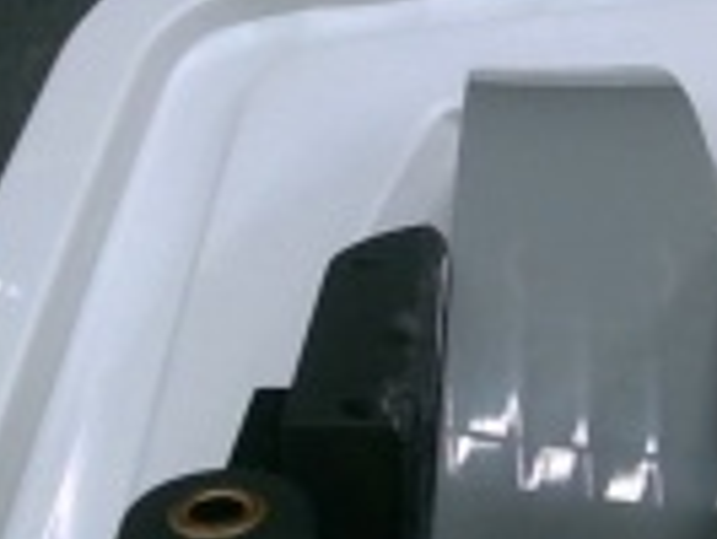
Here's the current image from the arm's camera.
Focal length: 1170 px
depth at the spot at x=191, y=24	0.218 metres.
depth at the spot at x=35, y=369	0.179 metres.
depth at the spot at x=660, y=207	0.110 metres.
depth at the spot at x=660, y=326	0.094 metres.
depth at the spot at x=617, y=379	0.091 metres.
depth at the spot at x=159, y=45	0.214 metres.
